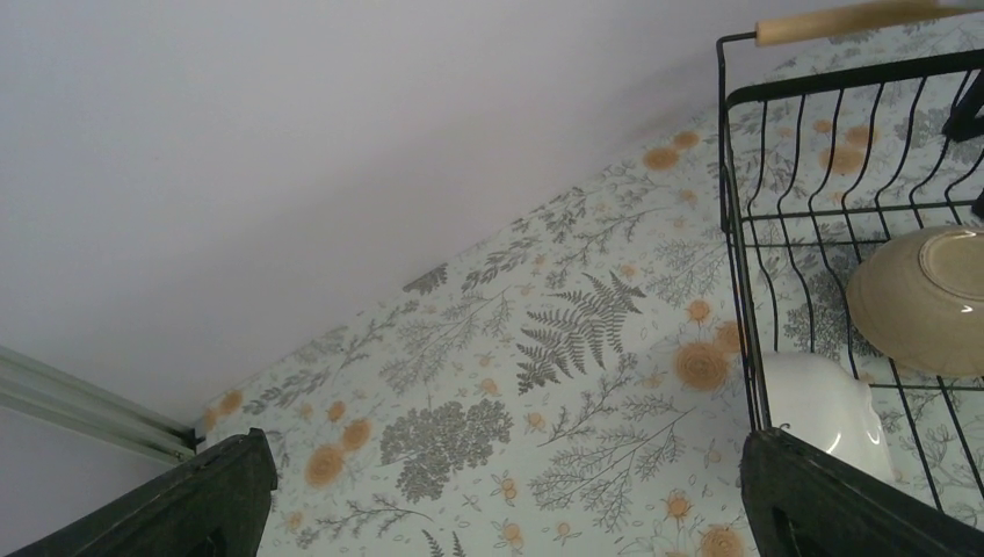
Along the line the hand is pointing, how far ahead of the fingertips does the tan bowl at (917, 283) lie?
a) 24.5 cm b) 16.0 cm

a

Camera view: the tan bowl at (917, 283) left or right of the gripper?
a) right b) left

a

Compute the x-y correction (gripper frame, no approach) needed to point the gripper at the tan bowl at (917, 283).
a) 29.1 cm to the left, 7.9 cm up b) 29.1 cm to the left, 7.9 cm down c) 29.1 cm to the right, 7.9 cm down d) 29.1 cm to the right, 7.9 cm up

c

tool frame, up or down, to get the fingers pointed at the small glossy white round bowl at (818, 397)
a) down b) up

a

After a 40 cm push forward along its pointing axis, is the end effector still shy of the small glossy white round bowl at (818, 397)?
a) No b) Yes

a

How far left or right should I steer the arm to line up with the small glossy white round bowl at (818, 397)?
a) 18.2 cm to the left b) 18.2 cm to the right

b

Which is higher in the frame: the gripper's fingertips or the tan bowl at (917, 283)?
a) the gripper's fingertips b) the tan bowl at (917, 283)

b

